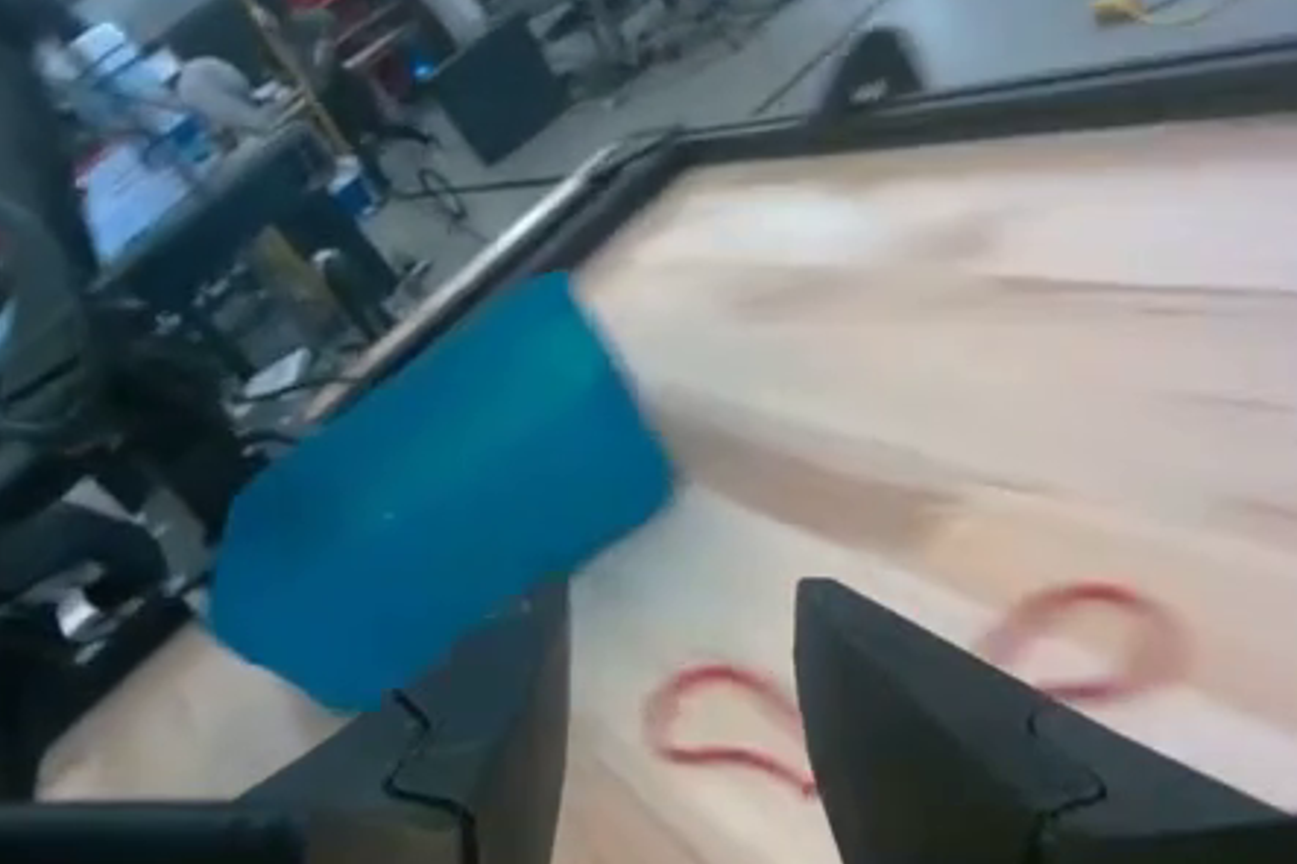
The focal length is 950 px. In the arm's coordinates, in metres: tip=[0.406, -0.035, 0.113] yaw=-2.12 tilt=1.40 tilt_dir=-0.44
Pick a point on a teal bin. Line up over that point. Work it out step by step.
Teal bin: pixel (484, 473)
Where the gripper would land: below the image
Offset right in the image ≈ -0.102 m
Offset up in the image ≈ 0.198 m
Image right, in the arm's axes = (cos(yaw), sin(yaw)) = (cos(-2.12), sin(-2.12)) = (-0.522, -0.853)
Image up, in the arm's axes = (-sin(yaw), cos(yaw)) = (0.853, -0.522)
Move = offset right × image right + offset up × image up = -0.102 × (-0.522, -0.853) + 0.198 × (0.853, -0.522) = (0.222, -0.016) m
New position = tip + move = (0.406, -0.035) + (0.222, -0.016) = (0.628, -0.051) m
Distance to move = √(0.222² + (-0.016)²) = 0.223 m
Lined up to begin with (within 0.02 m)? 0.223 ≥ 0.02, so no
